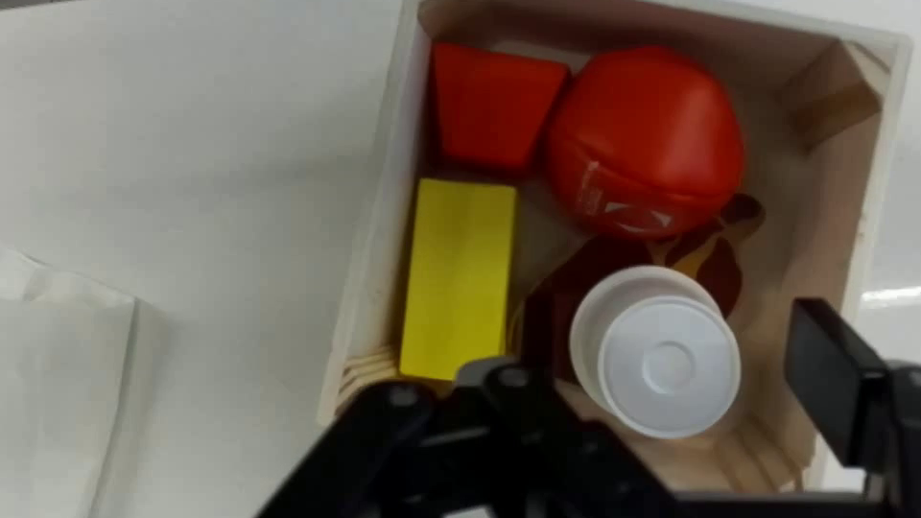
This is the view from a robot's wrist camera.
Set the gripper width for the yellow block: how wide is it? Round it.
Roughly 0.03 metres.
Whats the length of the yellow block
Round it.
Roughly 0.06 metres.
